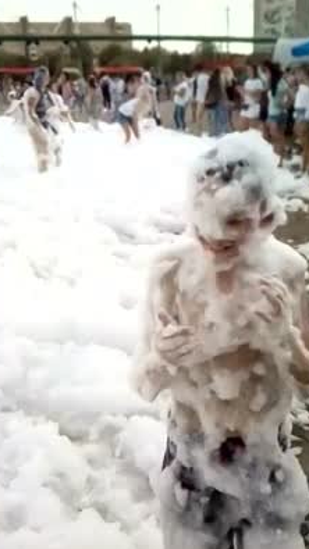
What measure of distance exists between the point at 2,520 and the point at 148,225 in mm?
3008

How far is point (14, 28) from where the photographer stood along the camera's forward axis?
9.21ft

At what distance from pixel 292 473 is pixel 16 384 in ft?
5.66

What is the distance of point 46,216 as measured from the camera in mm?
4768

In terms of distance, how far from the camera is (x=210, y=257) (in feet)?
4.08

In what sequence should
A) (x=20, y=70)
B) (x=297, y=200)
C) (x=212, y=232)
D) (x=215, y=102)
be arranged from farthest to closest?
(x=215, y=102)
(x=297, y=200)
(x=20, y=70)
(x=212, y=232)

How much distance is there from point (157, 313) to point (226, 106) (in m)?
6.37

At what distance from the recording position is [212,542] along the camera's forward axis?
1361 mm

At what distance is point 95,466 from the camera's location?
93.3 inches

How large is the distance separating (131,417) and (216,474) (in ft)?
4.28

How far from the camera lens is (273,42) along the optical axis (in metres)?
3.83

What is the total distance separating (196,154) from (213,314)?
0.35 m

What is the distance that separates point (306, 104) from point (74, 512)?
205 inches

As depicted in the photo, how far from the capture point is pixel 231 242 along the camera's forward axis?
1199 millimetres

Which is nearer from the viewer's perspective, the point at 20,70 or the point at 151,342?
the point at 151,342

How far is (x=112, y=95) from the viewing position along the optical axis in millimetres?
8198

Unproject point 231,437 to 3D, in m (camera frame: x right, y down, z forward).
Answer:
(0.18, 0.37, 1.33)

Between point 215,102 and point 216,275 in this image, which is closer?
point 216,275

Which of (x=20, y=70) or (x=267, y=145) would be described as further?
(x=20, y=70)

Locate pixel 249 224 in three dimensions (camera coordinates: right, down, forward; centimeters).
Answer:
(20, -10, 118)

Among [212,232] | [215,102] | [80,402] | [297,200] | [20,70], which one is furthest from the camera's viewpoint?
[215,102]

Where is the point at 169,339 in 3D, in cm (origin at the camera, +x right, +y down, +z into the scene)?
(3, 14, 123)

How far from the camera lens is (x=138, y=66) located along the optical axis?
18.1 feet
